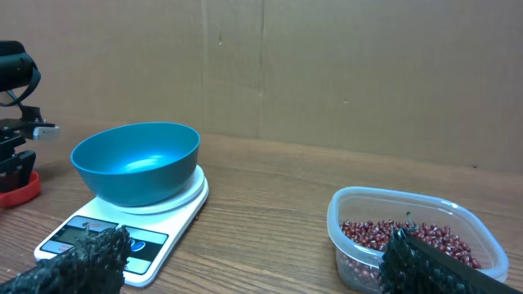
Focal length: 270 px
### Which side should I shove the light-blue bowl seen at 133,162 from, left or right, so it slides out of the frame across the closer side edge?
Right

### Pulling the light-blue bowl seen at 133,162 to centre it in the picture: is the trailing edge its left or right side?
Left

